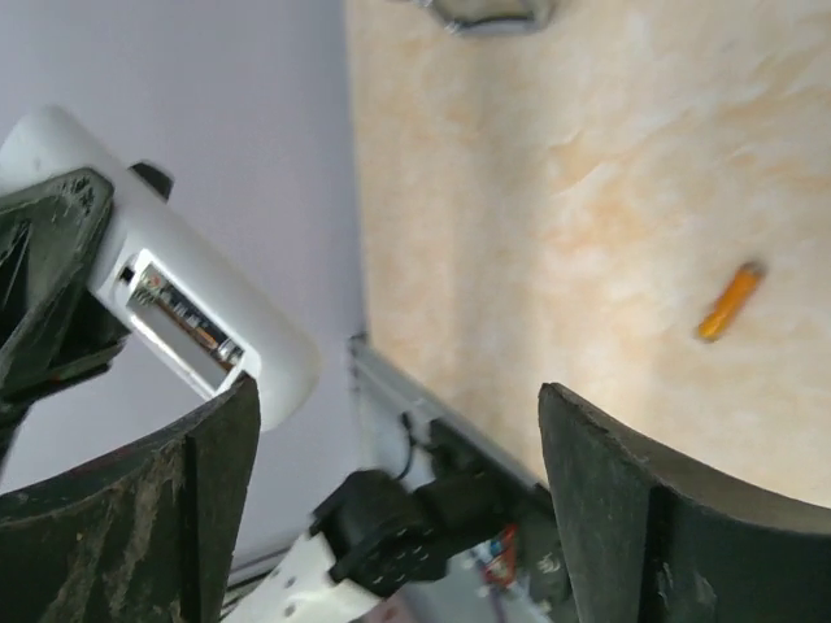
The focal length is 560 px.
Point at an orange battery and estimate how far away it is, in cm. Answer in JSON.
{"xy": [743, 284], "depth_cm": 25.3}
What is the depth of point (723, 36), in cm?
24.5
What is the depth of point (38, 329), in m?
0.186
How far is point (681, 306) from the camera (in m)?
0.293
